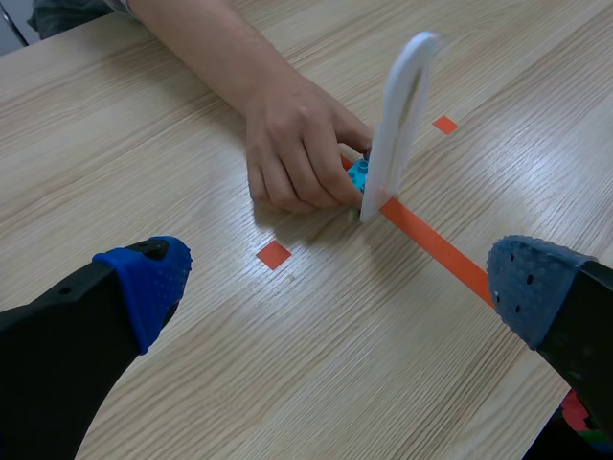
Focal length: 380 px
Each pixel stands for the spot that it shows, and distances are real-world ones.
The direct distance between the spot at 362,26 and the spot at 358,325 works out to 36.2 centimeters.
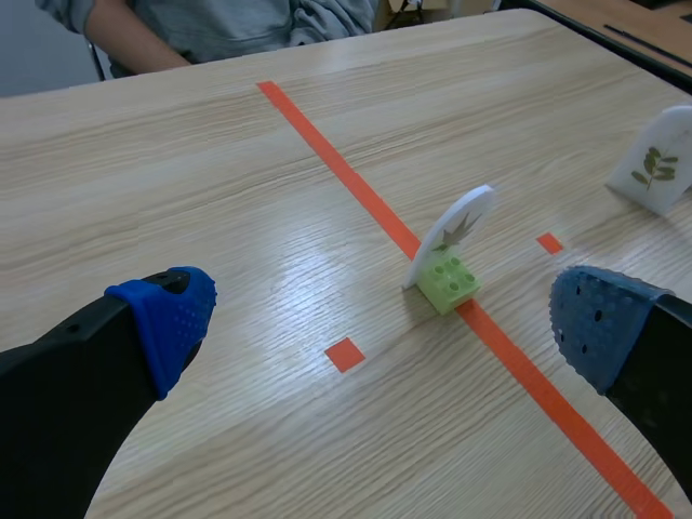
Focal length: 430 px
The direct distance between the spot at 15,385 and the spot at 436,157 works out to 41.1 centimeters.
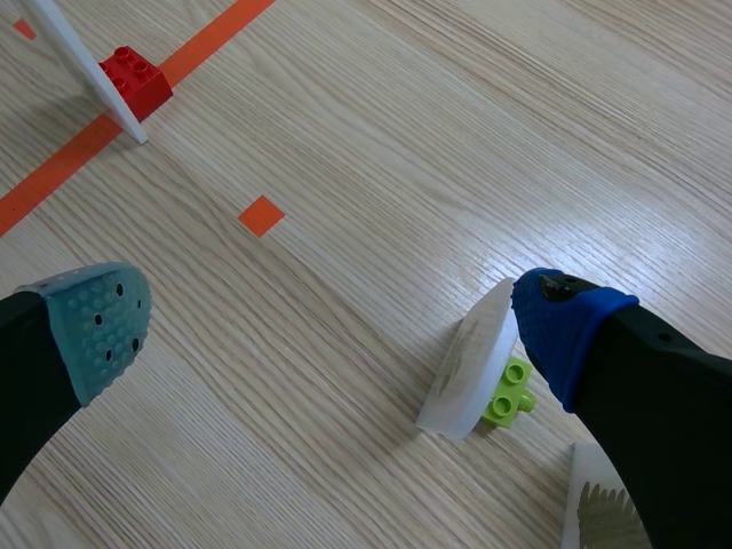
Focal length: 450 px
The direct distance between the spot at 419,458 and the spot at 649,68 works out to 28.2 centimeters.
